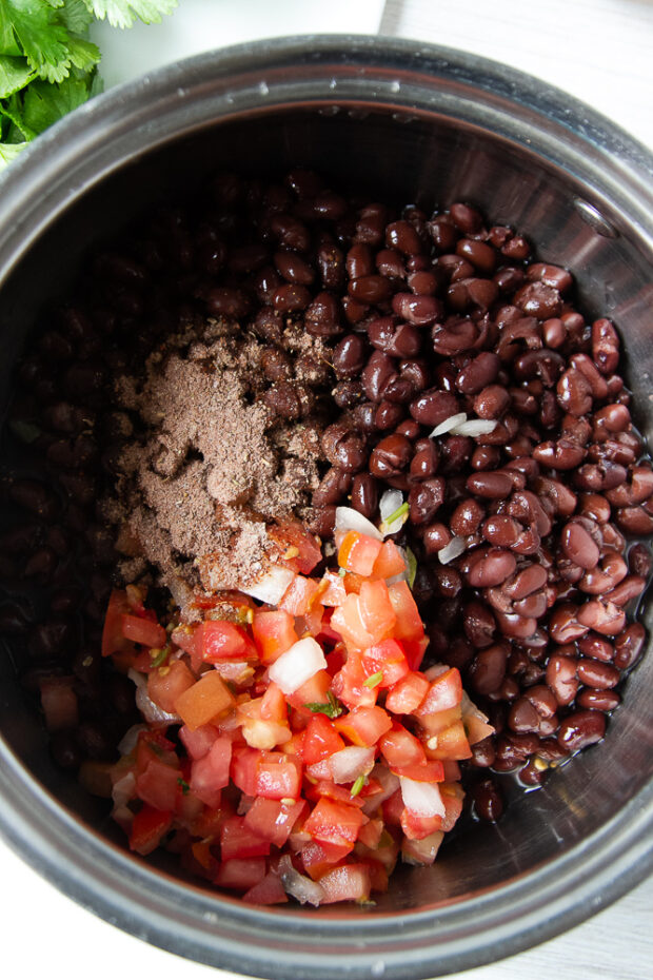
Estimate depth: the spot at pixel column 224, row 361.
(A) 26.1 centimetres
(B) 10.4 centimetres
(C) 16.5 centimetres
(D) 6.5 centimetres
A

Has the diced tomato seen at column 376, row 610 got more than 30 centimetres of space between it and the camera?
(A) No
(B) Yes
A

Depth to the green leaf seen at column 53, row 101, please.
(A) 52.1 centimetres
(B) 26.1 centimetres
B

